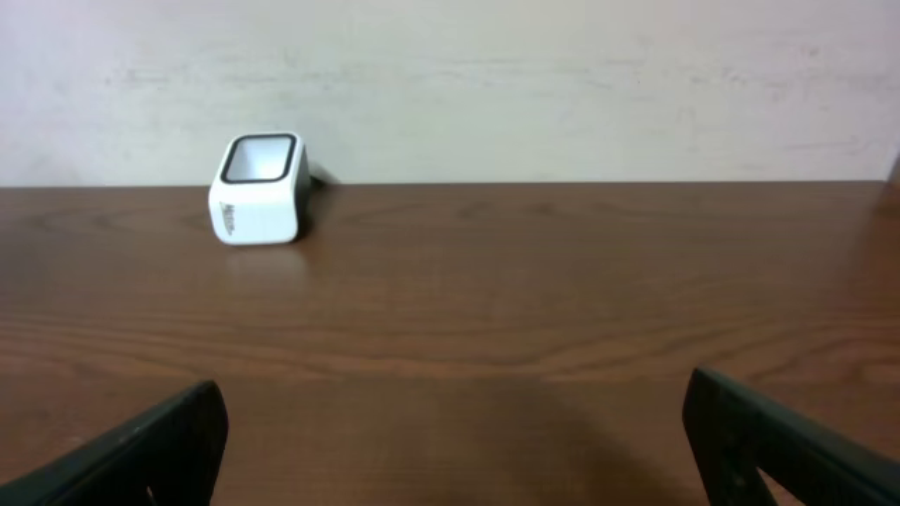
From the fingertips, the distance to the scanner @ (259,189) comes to 16.6 in.
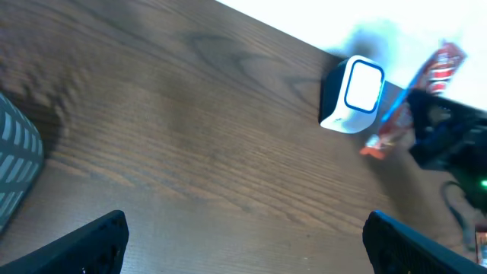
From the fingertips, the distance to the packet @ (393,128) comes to 13.1 in.
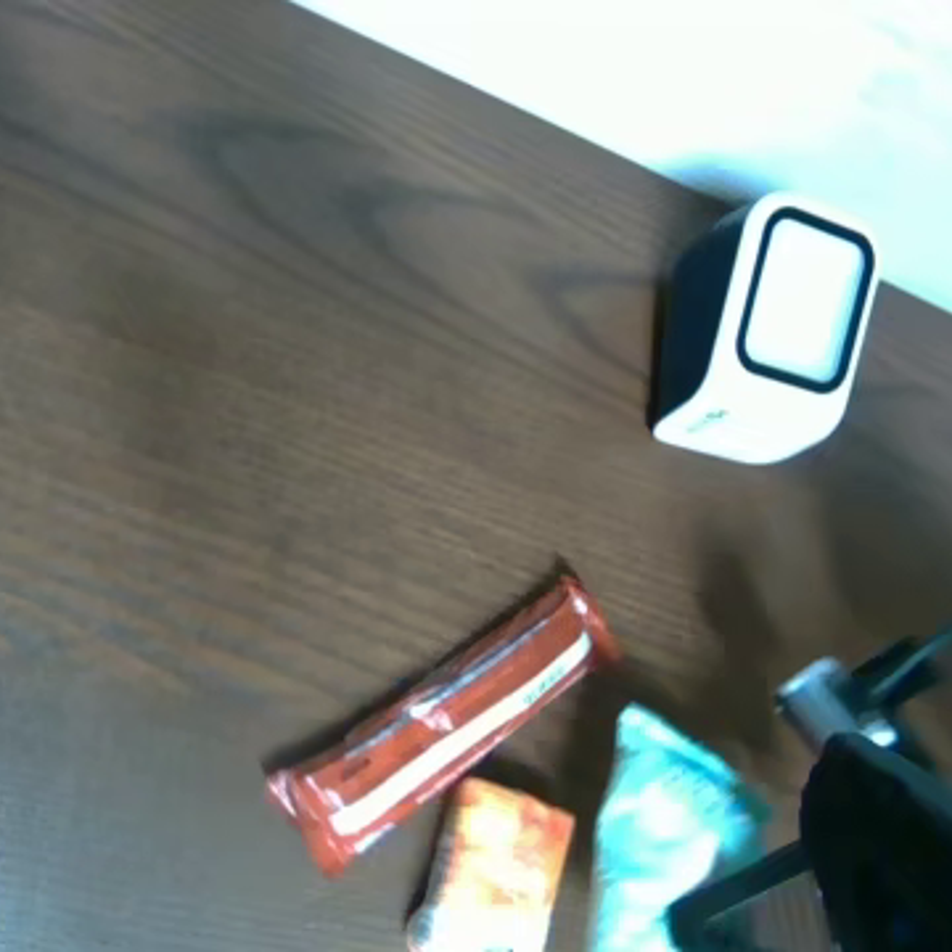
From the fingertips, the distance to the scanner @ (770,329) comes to 15.3 in.
